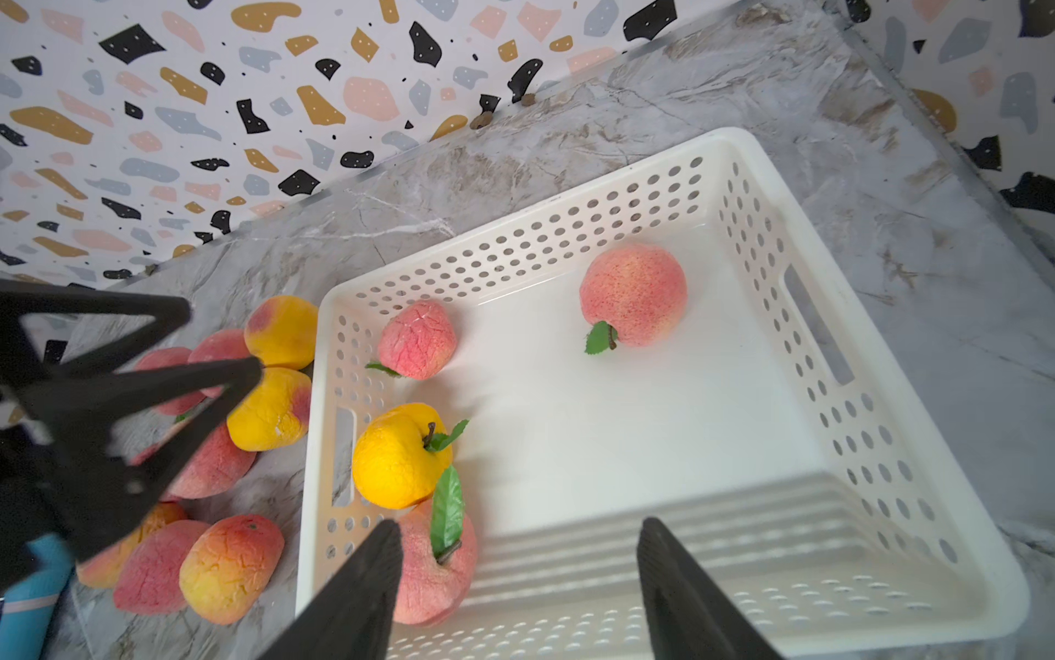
Input: Of the two, the orange peach at 232,560 and the pink peach at 635,290, which is closest to the camera?
Output: It's the pink peach.
Input: Not the length, the width: how wide is the pink peach at 635,290? Round it.
Output: Around 0.07 metres, I'd say.
Input: What is the depth value of the leaf at 448,505? Round it.
Output: The depth is 0.24 metres.
Input: What width must the gripper clear to close on the orange peach at 232,560? Round it.
Output: About 0.06 metres.
Input: If you measured straight from the pink peach at 635,290 to the leaf at 448,505 with a ruler, what would you get? Round it.
Output: About 0.18 metres.
